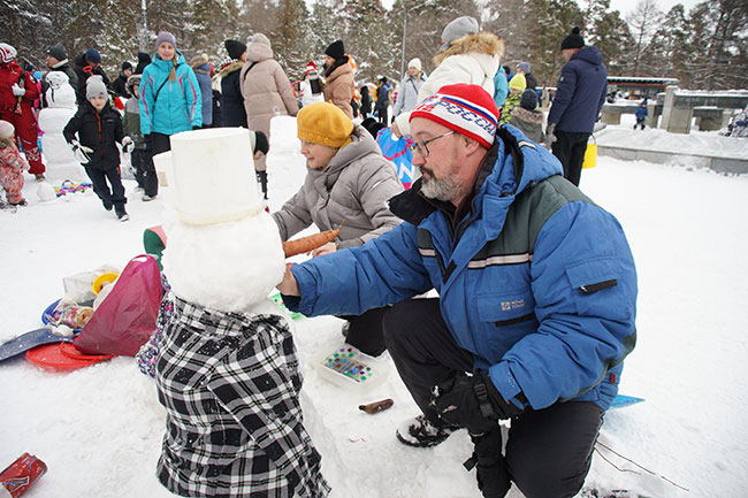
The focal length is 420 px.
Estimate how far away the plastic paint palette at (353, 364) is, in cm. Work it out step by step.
Endpoints: (322, 359), (385, 377)
Actual size ~ 35.9 cm
Size in pixels = sqrt((385 - 322)**2 + (377 - 359)**2) = 66 px
Distance from the camera = focal length * actual size / size in pixels = 420 * 35.9 / 66 = 228.5 cm
